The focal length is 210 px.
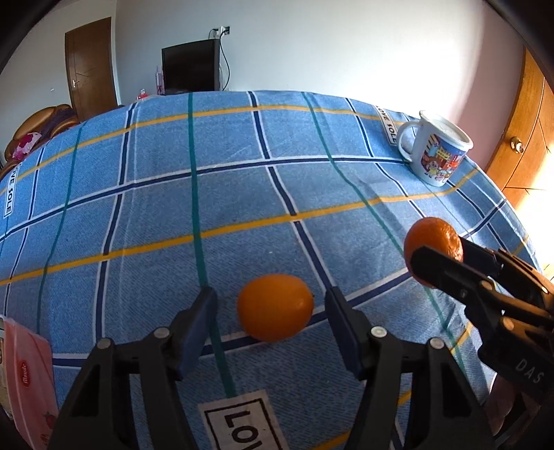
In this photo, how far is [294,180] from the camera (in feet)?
0.667

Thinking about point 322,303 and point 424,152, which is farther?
point 424,152

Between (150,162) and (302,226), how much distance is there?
0.163 metres

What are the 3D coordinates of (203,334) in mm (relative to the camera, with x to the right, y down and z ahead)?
(-32, 47, 90)

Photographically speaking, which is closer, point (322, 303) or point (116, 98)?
point (322, 303)

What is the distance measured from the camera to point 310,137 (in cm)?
23.6

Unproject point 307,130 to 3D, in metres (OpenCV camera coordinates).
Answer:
(0.046, -0.132, 0.237)

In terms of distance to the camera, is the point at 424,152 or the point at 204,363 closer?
the point at 204,363

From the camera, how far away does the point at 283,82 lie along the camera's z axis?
101.0cm

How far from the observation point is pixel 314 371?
0.099 metres

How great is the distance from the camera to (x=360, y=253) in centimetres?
15.3

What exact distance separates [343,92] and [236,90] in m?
0.776

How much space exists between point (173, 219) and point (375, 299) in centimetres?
16.2

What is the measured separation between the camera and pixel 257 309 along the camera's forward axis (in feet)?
0.310

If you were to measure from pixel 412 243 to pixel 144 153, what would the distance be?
24.7 cm

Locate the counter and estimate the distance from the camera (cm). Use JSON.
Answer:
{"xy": [242, 194], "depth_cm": 18.1}

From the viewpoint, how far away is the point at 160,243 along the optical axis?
141 mm

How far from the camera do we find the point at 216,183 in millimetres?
187

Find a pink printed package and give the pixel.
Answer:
(31,377)
